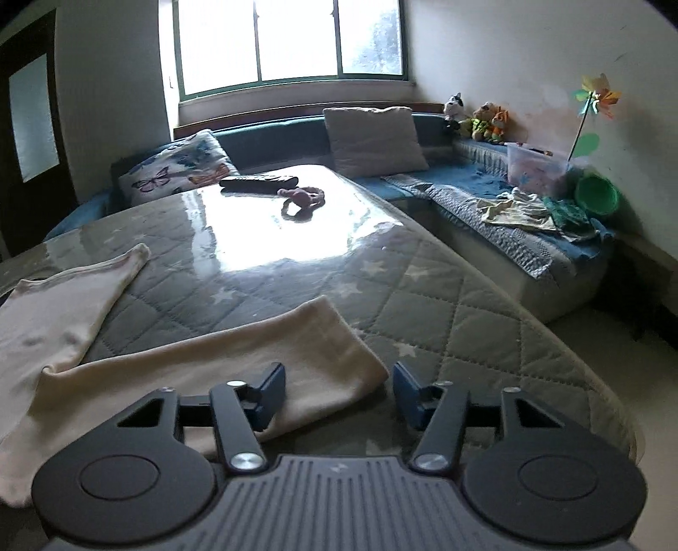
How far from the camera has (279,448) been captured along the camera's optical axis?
0.138 m

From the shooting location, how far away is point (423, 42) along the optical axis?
204.3 cm

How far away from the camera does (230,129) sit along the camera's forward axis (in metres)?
1.766

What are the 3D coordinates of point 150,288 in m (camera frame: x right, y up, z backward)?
(-0.183, 0.006, -0.268)

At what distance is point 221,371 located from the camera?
17.3 cm

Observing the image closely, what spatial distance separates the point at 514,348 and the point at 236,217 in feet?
1.204

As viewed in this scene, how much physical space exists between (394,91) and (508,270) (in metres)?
2.213

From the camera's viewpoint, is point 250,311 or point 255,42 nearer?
point 250,311

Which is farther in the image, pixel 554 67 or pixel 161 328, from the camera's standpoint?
pixel 554 67

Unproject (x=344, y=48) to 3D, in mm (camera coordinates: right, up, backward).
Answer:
(48, 2191, -2187)

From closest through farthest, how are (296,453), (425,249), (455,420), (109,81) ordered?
(455,420)
(296,453)
(425,249)
(109,81)

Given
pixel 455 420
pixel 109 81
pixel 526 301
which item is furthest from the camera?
pixel 109 81

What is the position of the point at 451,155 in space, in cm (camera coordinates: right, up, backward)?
(79.5, 97.4, -197.7)

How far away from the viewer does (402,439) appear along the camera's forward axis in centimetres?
14.0

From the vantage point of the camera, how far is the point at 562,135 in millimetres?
1263

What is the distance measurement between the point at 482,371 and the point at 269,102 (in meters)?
2.642

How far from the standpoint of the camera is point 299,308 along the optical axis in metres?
0.198

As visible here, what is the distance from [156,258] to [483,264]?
1222 millimetres

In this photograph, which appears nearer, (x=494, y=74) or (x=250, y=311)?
(x=250, y=311)

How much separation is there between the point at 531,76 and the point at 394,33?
1611 mm

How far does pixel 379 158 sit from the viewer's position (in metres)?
1.788

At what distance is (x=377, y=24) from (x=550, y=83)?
1.805 metres

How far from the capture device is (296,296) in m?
0.242
